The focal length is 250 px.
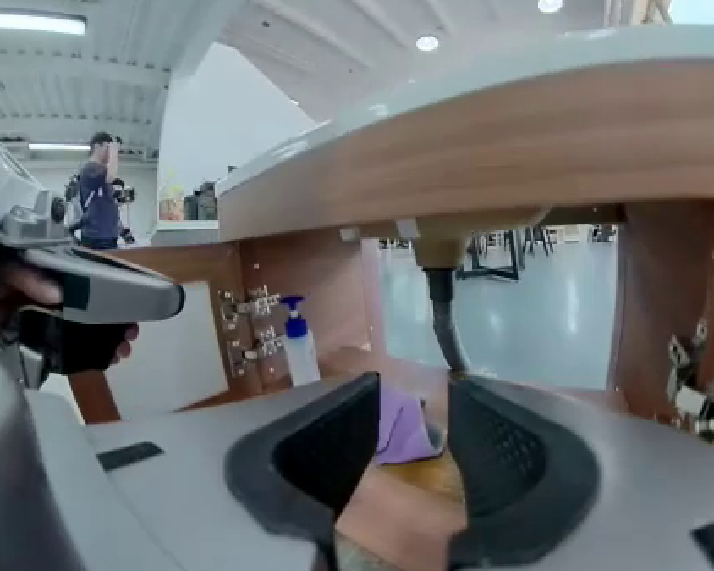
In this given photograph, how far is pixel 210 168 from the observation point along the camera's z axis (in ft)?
9.938

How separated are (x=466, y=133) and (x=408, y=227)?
0.158m

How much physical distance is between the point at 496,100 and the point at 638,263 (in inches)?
12.59

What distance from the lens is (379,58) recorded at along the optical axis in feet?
19.755

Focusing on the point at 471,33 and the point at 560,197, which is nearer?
the point at 560,197

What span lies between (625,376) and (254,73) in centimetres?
534.7

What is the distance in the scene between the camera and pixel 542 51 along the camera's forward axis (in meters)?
0.079

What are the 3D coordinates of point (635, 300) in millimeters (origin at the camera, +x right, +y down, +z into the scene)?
(375, 36, 222)

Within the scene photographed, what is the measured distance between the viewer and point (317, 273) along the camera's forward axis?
1.781 feet

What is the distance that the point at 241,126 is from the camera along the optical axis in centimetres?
336.9

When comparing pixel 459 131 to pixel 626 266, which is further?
pixel 626 266

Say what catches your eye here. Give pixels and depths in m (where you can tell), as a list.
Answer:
- drain pipe (447, 317): 0.357 m
- open cabinet (664, 299)

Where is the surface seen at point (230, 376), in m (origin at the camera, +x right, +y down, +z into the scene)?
(-0.204, 0.147, 0.402)

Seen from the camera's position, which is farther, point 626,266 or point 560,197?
point 626,266

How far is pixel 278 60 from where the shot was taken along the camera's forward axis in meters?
6.034

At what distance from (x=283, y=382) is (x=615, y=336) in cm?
62.1

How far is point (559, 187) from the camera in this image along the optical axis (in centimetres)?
9.4

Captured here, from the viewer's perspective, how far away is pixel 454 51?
5021 mm
